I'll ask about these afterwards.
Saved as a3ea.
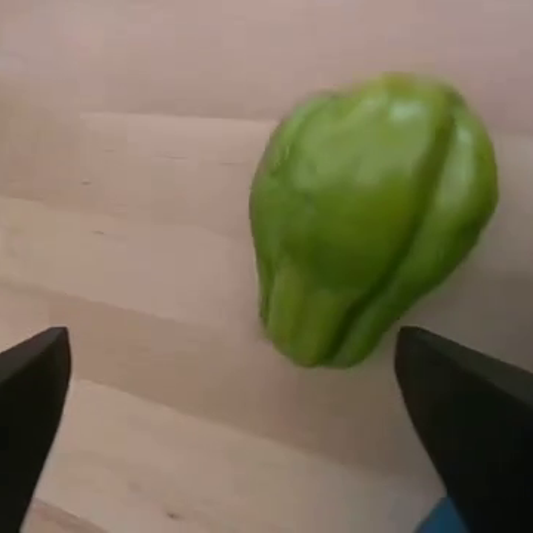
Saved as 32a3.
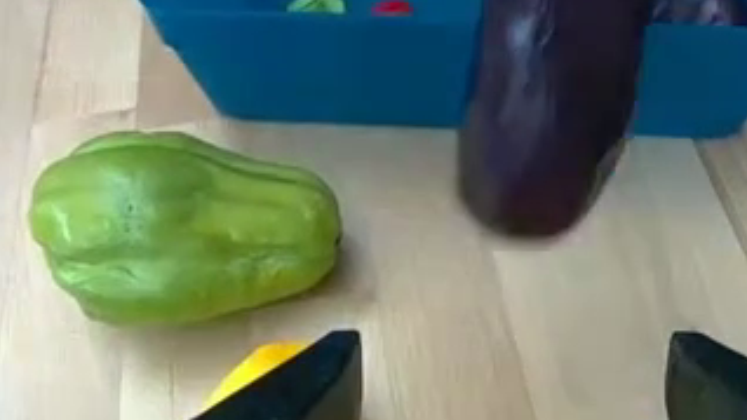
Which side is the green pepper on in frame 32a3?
left
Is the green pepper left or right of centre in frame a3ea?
right
